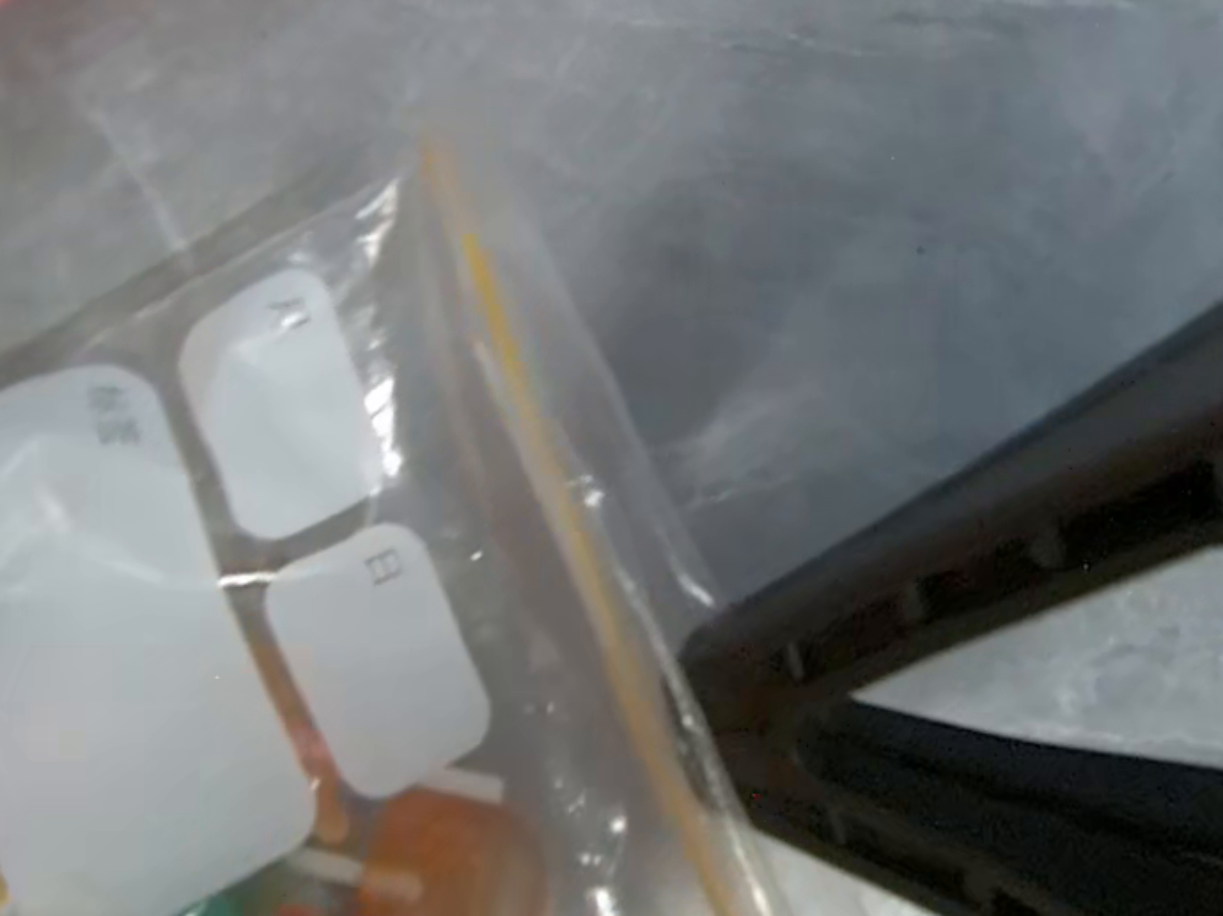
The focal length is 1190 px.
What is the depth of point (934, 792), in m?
0.117
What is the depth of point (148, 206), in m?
0.156
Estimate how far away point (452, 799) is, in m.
0.144
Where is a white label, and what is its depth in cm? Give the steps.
Position in the image: (374, 651)
Edges: (329, 547), (430, 772)
Size in the image = √((430 − 329)² + (772 − 547)²) = 247 px
Actual size ≈ 2.9 cm
Depth = focal length × actual size / size in the image = 1190 × 2.9 / 247 = 14.0 cm
